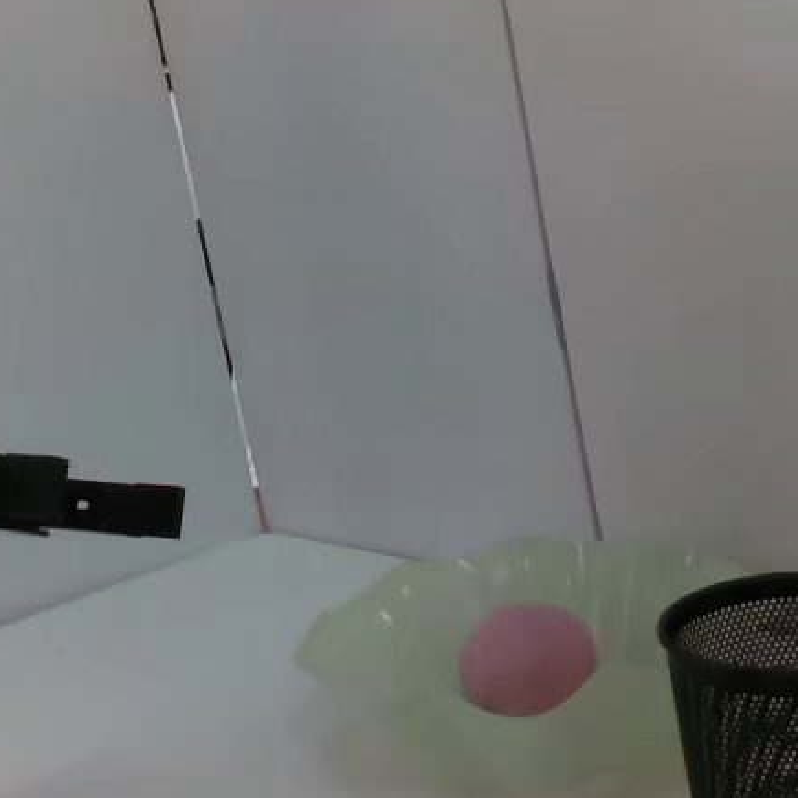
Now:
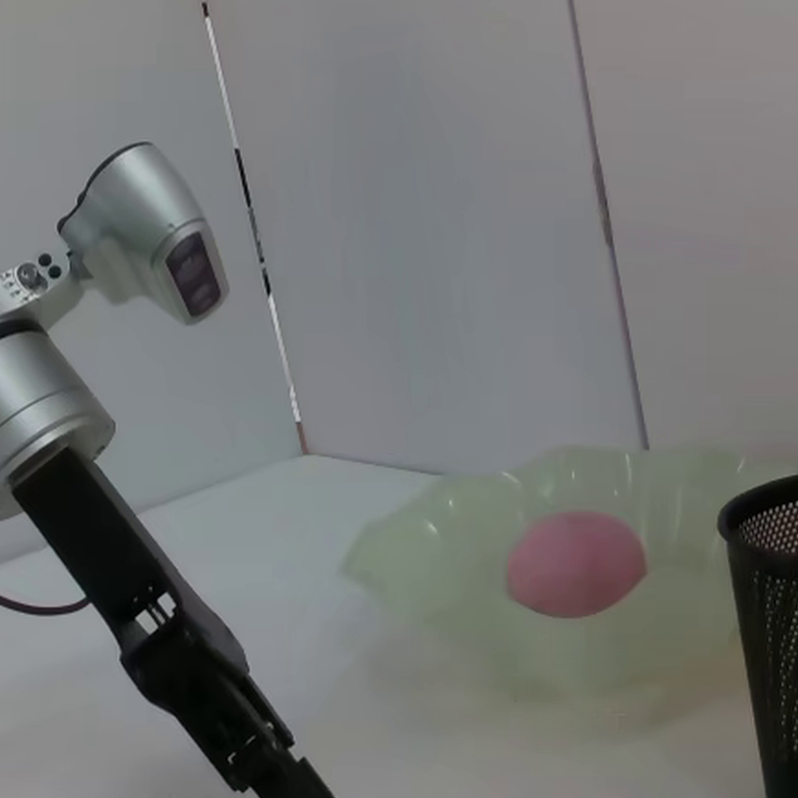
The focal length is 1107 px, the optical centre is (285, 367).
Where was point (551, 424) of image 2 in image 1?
[506, 510]
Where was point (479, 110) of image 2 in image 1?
[437, 202]
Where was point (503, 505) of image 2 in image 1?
[457, 593]
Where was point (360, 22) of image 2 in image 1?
[323, 113]
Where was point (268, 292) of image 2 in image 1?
[230, 370]
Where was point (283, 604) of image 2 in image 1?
[236, 691]
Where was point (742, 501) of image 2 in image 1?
[681, 606]
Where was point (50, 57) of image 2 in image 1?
[18, 137]
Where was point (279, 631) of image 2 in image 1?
[231, 720]
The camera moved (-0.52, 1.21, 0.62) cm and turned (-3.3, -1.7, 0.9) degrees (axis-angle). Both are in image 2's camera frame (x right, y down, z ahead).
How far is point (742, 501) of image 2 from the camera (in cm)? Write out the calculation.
In image 1: (681, 606)
Lens distortion: small
With the camera's turn undone = (681, 606) rotated by (3.3, 1.7, -0.9) degrees = (717, 536)
Shift in y = 536 - 501 = 35 px
Pixels from centre = 536 - 367 = 169 px
Depth = (focal length * move down - pixels from centre * move ahead) / shift = (1107 * 1.21 - 169 * 0.62) / 35 = (1339.47 - 104.78) / 35 = 1234.69 / 35 = 35.3 cm
